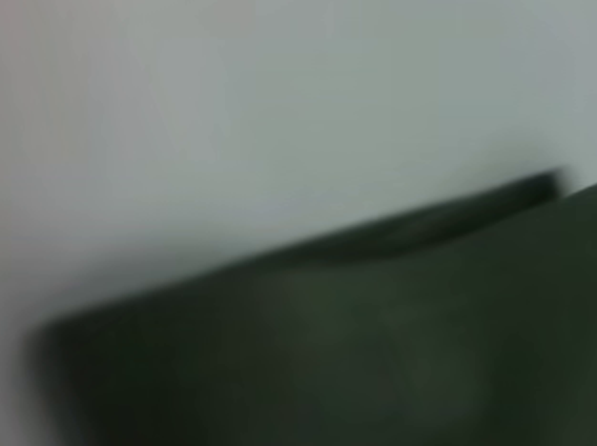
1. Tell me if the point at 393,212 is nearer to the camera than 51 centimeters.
Yes.
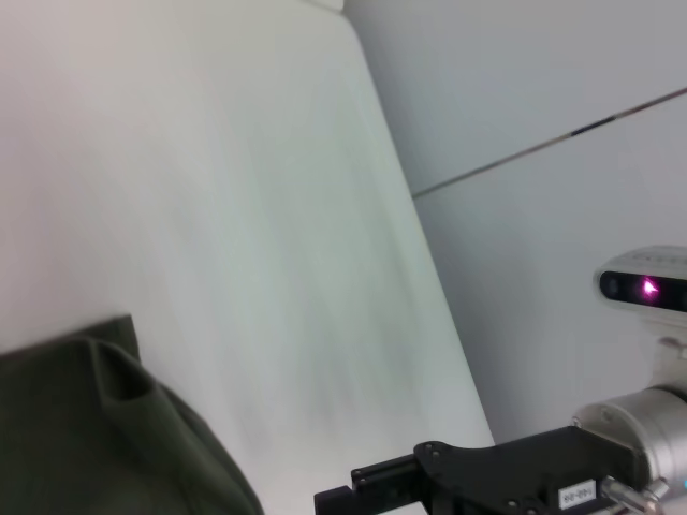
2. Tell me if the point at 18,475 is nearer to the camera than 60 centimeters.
Yes.
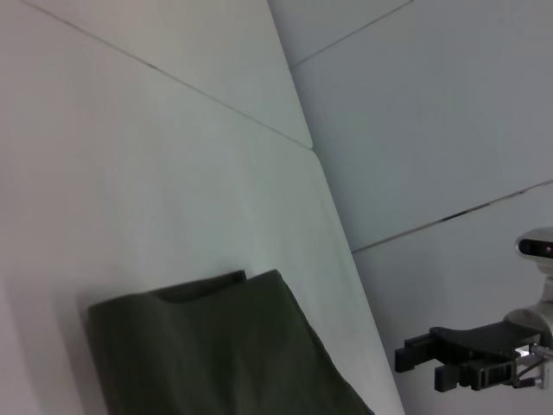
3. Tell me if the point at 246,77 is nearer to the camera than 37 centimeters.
No.
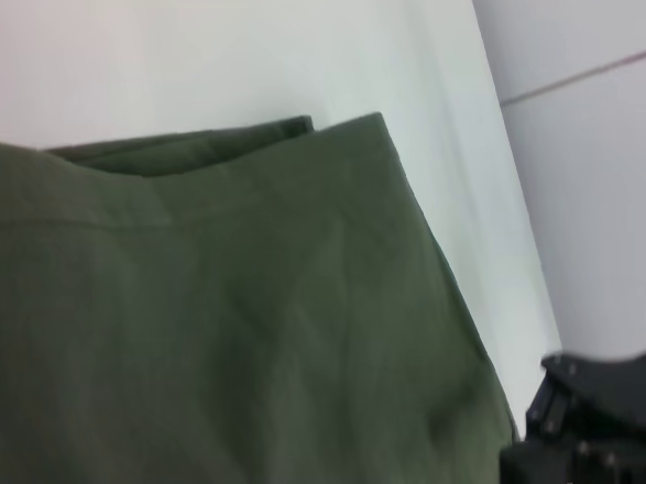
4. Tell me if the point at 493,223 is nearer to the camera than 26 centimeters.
No.
